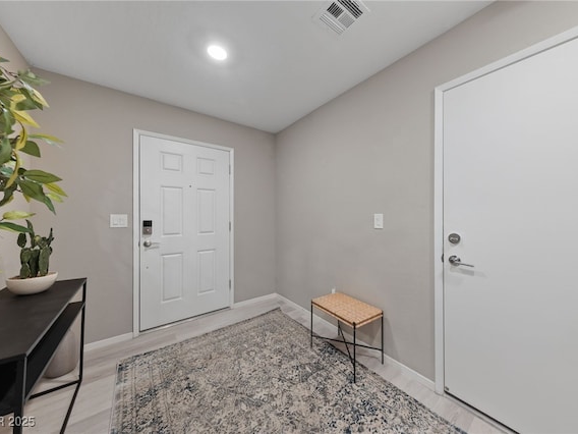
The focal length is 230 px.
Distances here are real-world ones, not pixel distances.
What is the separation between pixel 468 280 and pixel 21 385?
2114 mm

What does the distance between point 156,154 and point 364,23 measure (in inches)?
88.9

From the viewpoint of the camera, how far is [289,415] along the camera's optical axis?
1.41 meters

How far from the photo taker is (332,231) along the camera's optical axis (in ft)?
7.85

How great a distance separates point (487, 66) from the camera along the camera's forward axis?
1.27 m

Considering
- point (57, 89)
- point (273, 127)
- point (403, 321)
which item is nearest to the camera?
point (403, 321)

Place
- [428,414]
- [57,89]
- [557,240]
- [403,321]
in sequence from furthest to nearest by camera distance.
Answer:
[57,89] → [403,321] → [428,414] → [557,240]

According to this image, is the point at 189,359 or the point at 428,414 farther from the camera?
the point at 189,359

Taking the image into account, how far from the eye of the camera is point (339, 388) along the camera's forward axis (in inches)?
62.7

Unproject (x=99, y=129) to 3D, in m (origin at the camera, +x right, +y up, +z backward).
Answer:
(-1.76, 0.82, -2.25)

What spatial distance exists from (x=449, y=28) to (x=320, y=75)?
3.14ft

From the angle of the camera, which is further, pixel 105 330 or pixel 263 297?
pixel 263 297

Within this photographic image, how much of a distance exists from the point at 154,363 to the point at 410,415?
1.96 metres

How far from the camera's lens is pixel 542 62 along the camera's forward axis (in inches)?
43.0

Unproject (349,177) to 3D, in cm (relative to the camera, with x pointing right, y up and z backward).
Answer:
(61, 38, -218)

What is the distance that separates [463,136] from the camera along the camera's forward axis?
54.2 inches

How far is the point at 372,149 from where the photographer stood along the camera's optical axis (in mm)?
1952

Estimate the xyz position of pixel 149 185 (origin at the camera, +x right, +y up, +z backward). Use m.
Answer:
(-1.45, 0.33, -2.48)

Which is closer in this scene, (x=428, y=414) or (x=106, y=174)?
(x=428, y=414)

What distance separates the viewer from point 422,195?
1.60m

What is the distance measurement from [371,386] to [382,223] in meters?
1.22

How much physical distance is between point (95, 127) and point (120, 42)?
0.90 metres

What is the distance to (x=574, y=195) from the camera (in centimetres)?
101
